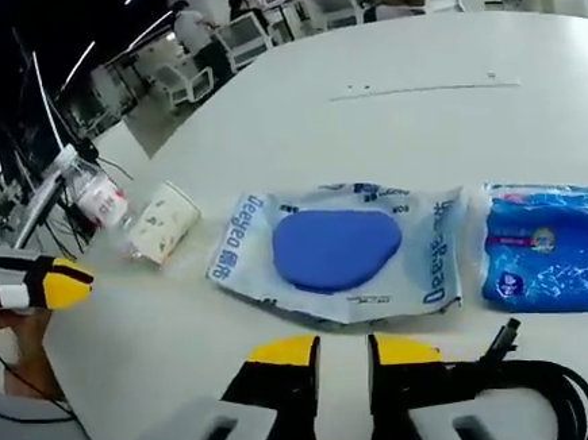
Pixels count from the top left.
Prompt: What's the depth of the point at (x=191, y=57) in this frame? Answer in cm.
Response: Approx. 305.3 cm.

Prompt: So which is further, the point at (x=526, y=138) or the point at (x=496, y=89)?
Response: The point at (x=496, y=89).

Prompt: The point at (x=187, y=158) is how far from the camera? Answer in cm.
Response: Approx. 50.0 cm.

Prompt: The point at (x=522, y=177) vs the point at (x=135, y=87): is the first one farther from the camera?
Response: No.

Prompt: Let me know the depth of the point at (x=96, y=263). Answer in cm.
Response: Approx. 40.5 cm.

Prompt: Kindly provide the distance between the point at (x=96, y=263) and the point at (x=522, y=177). Answer in cm.
Response: Approx. 59.2 cm.

